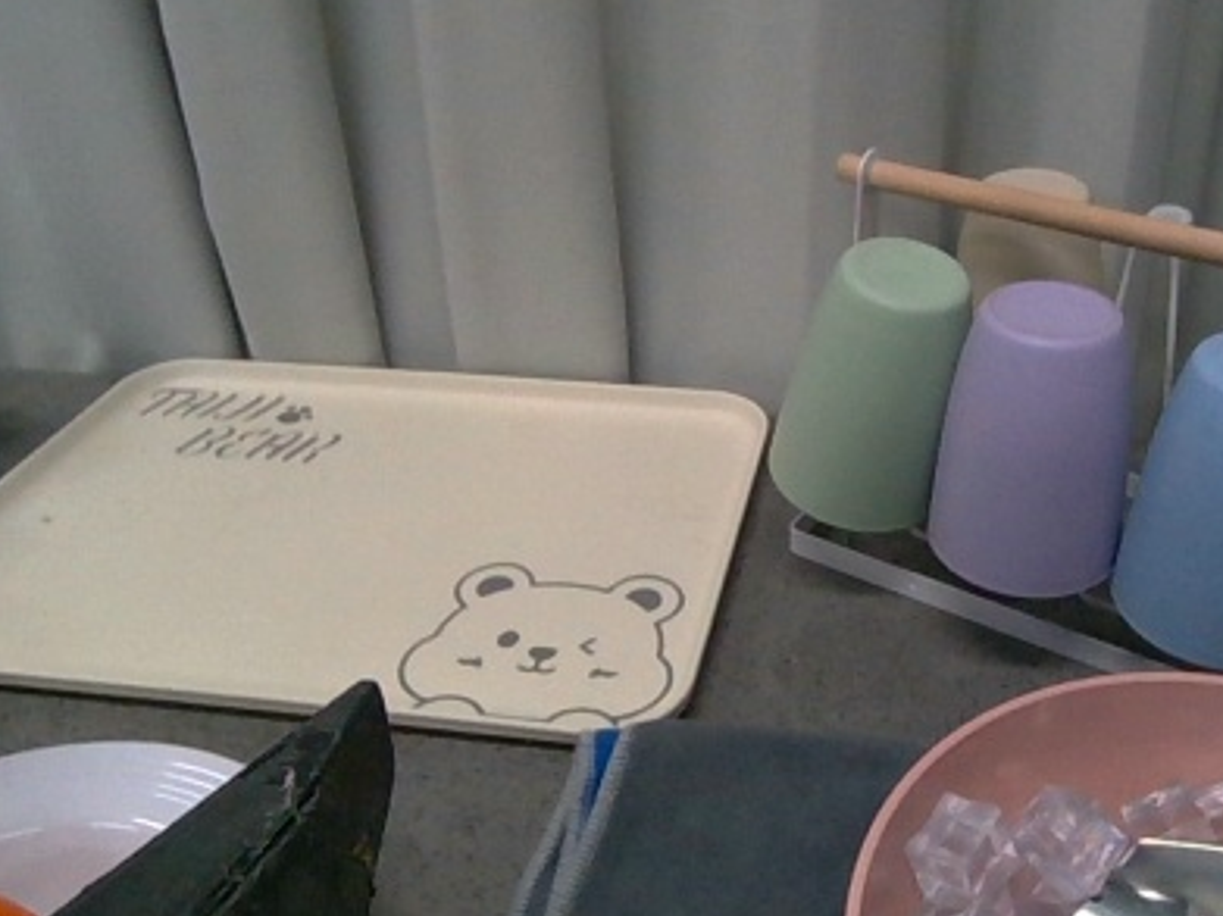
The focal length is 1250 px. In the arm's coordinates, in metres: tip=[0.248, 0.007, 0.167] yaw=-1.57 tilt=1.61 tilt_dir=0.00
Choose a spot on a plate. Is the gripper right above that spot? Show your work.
Plate: at (26, 826)
Going straight down, the gripper lands: below the picture
Error right in the picture ≈ -0.275 m
Error up in the picture ≈ 0.236 m
Picture right, in the arm's axes = (cos(yaw), sin(yaw)) = (cos(-1.57), sin(-1.57)) = (0.001, -1.000)
Picture up, in the arm's axes = (-sin(yaw), cos(yaw)) = (1.000, 0.001)
Move = error right × picture right + error up × picture up = -0.275 × (0.001, -1.000) + 0.236 × (1.000, 0.001) = (0.236, 0.275) m
Goal = tip + move = (0.248, 0.007) + (0.236, 0.275) = (0.484, 0.282) m
Length of the move = √(0.236² + 0.275²) = 0.362 m
Lined up (within 0.02 m)? 0.362 ≥ 0.02, so no
